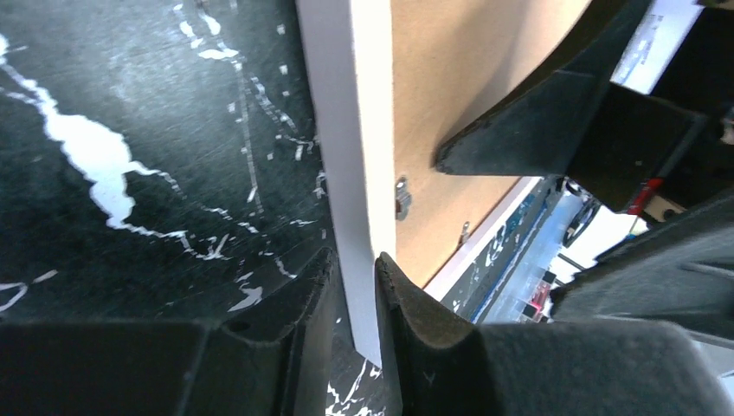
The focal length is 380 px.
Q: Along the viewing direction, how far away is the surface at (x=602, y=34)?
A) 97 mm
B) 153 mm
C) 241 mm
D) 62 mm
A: B
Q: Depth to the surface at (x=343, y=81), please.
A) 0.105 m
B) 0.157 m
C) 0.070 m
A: A
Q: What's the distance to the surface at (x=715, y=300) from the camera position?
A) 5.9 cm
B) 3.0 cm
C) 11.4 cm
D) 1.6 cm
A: C
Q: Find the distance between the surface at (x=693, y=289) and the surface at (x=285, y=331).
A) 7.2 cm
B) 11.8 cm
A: B
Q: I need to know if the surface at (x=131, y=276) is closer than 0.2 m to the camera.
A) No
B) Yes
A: B
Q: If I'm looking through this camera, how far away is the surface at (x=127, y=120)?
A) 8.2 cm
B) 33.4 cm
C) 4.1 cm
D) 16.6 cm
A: A
